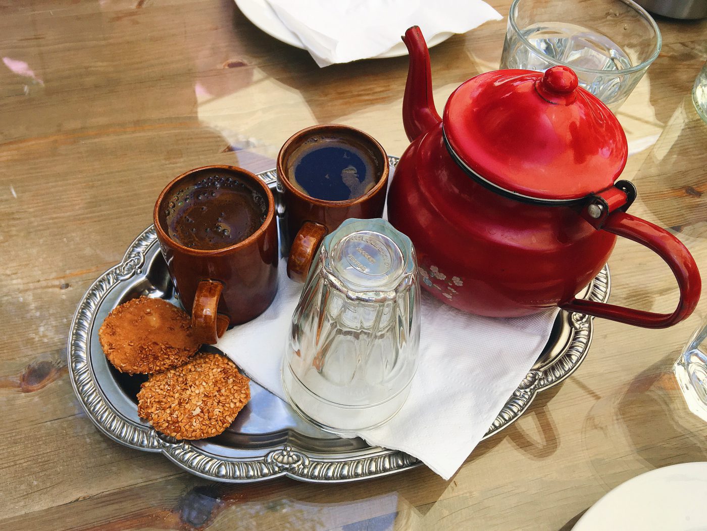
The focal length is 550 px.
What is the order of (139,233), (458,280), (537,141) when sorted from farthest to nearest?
(139,233), (458,280), (537,141)

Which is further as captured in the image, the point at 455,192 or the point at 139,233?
the point at 139,233

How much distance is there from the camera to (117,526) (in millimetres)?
373

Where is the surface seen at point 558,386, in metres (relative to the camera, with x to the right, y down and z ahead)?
(0.17, 0.10, 0.46)

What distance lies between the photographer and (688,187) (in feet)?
2.01

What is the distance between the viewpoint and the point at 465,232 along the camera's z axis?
38 cm

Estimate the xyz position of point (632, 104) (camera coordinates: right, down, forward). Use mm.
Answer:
(348, -200, 692)

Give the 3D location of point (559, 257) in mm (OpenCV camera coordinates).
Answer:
(140, -5, 377)

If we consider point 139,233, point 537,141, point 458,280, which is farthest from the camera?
point 139,233

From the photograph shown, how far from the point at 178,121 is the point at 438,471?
0.47m

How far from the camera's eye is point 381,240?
339mm

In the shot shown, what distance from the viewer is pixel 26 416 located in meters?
0.41

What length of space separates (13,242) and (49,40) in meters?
0.33

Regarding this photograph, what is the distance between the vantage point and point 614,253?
546 millimetres

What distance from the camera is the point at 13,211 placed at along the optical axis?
20.9 inches

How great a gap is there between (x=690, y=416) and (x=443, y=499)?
220 millimetres

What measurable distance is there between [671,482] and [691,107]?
1.69 ft

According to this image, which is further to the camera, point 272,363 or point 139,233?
point 139,233

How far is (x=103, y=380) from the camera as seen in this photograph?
0.41 metres

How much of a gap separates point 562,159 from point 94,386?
14.1 inches

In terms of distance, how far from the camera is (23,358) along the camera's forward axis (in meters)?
0.44

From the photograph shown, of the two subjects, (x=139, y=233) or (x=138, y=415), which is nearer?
(x=138, y=415)

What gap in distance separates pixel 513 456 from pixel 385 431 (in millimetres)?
105
